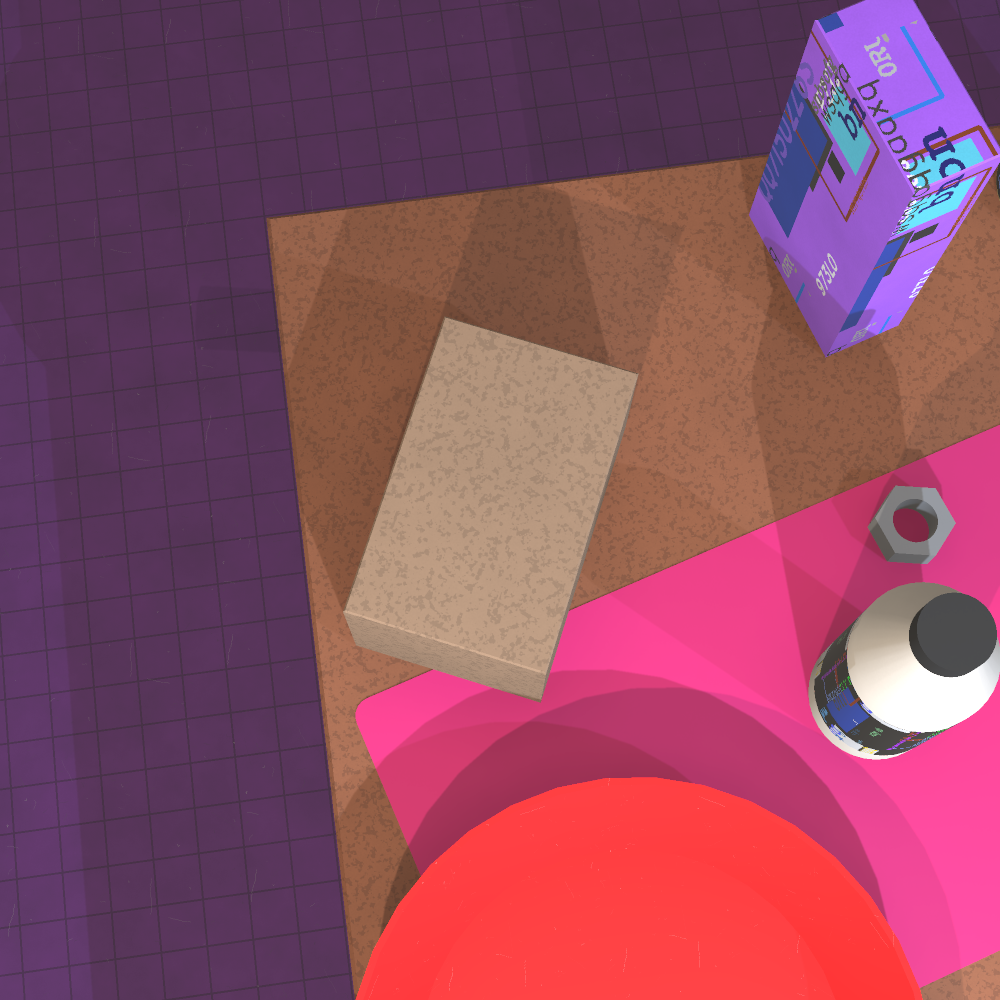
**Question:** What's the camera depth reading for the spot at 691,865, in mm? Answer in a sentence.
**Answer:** It's 768 millimetres away.

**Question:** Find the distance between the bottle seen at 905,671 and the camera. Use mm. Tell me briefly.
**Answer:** About 671 millimetres from the camera.

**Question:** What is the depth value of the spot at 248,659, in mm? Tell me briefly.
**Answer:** Roughly 1576 millimetres.

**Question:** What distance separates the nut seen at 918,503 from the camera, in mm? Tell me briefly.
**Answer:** Maybe 806 millimetres.

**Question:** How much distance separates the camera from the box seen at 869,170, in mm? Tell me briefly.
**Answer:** Close to 693 millimetres.

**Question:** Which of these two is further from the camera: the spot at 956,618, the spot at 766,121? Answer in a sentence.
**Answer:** The spot at 766,121 sits farther back.

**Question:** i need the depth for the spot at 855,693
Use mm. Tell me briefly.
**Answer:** Close to 706 millimetres.

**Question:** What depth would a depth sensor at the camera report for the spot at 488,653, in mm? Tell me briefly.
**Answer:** Roughly 720 millimetres.

